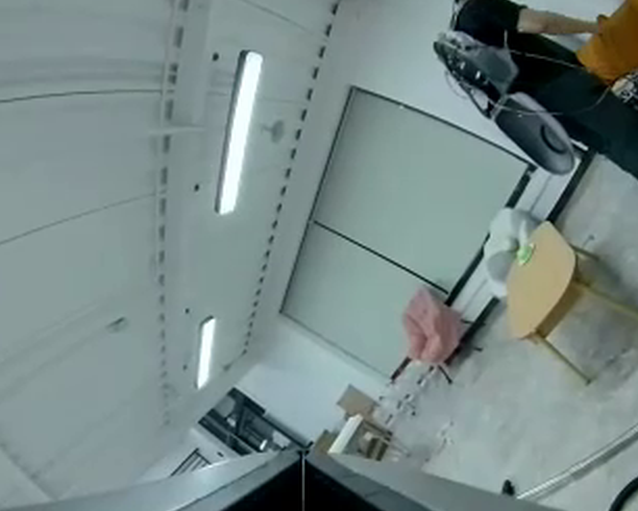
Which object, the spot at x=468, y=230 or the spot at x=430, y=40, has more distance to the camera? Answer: The more distant is the spot at x=468, y=230.
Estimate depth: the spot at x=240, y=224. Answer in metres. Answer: It's 3.45m away.
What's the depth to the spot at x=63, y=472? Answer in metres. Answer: The spot at x=63, y=472 sits about 2.07m away.
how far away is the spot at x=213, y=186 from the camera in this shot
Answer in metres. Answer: 2.75m, roughly.
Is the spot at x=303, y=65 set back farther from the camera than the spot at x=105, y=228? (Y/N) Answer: Y
